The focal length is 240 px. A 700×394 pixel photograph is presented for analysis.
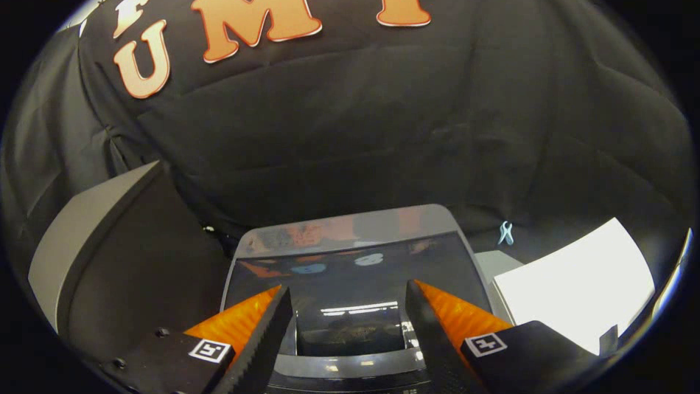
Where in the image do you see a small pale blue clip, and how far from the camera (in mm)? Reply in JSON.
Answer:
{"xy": [505, 233], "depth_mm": 1060}

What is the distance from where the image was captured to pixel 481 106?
0.683 m

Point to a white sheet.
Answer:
(575, 285)

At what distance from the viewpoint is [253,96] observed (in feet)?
2.154

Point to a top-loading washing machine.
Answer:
(351, 265)

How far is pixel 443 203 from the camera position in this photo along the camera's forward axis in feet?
3.212

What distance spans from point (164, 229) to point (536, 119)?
1.154 metres

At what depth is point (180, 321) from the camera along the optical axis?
241mm

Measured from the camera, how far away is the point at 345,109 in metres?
0.704

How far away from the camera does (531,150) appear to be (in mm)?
757

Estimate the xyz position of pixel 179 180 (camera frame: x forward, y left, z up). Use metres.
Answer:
(0.902, 0.778, 0.086)

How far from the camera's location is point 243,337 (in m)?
0.083

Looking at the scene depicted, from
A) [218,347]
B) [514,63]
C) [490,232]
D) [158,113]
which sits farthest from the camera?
[490,232]

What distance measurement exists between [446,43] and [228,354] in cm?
84.2

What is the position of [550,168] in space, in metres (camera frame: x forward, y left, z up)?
(0.748, -0.848, 0.135)

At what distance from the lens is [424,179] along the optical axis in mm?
890

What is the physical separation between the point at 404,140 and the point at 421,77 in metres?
0.251

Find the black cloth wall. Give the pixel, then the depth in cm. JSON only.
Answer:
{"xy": [384, 126], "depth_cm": 74.4}

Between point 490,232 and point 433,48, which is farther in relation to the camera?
point 490,232

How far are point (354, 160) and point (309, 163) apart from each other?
0.159 metres
